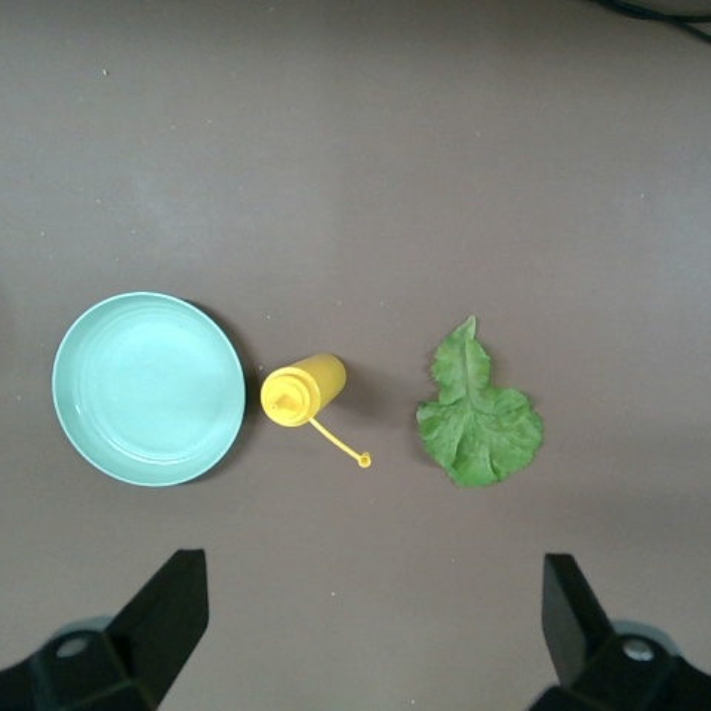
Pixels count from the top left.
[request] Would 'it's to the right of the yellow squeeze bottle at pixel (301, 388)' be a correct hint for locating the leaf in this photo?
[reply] yes
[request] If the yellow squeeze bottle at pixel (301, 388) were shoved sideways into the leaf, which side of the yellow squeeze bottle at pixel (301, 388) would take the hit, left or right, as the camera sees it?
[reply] right
